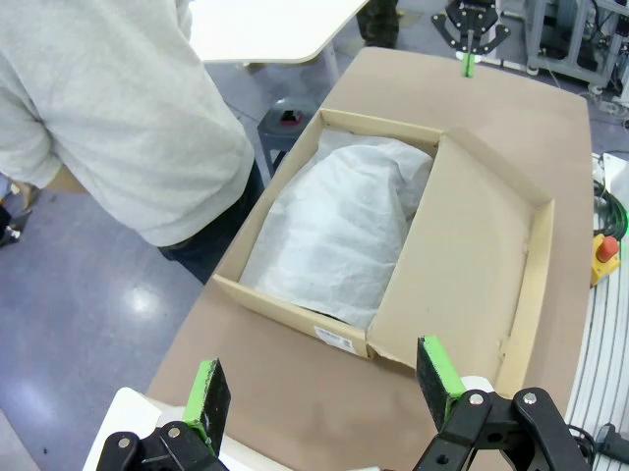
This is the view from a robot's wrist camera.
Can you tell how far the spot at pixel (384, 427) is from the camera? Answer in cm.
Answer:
42 cm
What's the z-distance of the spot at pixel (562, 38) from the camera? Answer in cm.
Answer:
170 cm
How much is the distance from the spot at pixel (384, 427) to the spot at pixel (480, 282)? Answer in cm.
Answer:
23 cm
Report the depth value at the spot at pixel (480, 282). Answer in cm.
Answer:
44 cm
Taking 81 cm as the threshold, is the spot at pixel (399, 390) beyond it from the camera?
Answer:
No
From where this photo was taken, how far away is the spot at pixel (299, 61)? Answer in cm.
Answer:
87 cm
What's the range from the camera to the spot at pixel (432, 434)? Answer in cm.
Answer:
41 cm
